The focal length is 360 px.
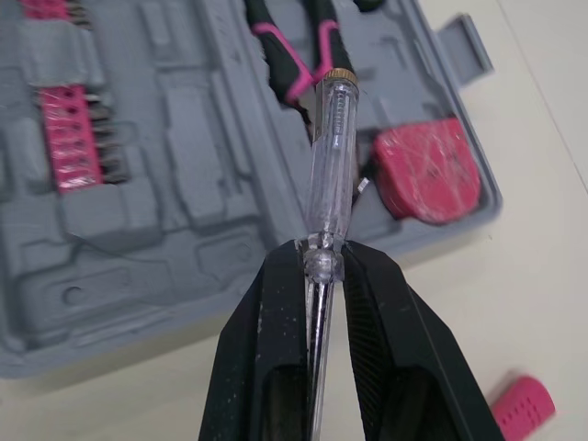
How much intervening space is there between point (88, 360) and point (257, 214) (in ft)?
0.287

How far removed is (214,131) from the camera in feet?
0.544

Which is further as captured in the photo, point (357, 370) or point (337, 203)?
point (337, 203)

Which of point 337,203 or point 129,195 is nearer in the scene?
point 337,203

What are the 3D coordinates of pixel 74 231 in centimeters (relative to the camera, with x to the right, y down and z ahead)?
(-8.2, 0.2, 13.4)

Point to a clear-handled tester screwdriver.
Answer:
(329, 164)

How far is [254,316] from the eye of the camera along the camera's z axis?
67 mm

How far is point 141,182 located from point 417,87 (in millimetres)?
170

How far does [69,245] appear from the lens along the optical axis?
138mm

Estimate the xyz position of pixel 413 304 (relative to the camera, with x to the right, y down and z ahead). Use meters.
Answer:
(0.023, 0.015, 0.067)

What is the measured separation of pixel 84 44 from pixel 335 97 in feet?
0.407

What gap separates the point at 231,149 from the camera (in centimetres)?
16.5

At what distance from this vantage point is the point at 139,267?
0.144m

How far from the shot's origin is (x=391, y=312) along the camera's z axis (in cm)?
6.4

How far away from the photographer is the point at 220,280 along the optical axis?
151 millimetres

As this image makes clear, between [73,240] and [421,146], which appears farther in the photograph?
[421,146]

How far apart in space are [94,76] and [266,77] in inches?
3.07

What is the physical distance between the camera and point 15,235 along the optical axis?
0.135m
